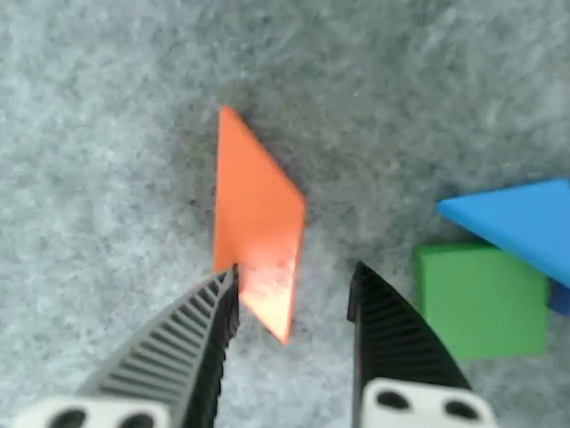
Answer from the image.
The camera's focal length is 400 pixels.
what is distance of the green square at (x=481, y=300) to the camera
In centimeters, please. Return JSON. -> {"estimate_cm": 11.5}
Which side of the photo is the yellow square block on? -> The square block is green, not yellow; it's on the right.
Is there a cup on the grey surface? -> No, there's no cup in view.
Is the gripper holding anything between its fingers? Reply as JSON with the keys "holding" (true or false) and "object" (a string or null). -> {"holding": false, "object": null}
